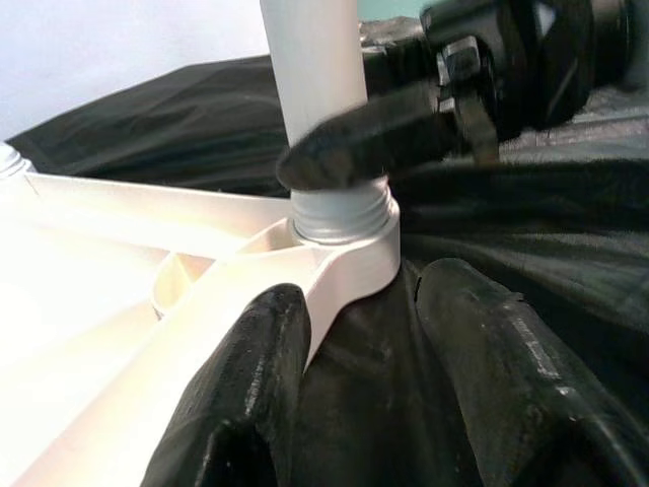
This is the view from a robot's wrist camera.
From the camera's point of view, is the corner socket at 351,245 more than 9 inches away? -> nope
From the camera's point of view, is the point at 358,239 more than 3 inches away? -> yep
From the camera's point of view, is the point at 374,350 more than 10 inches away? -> nope
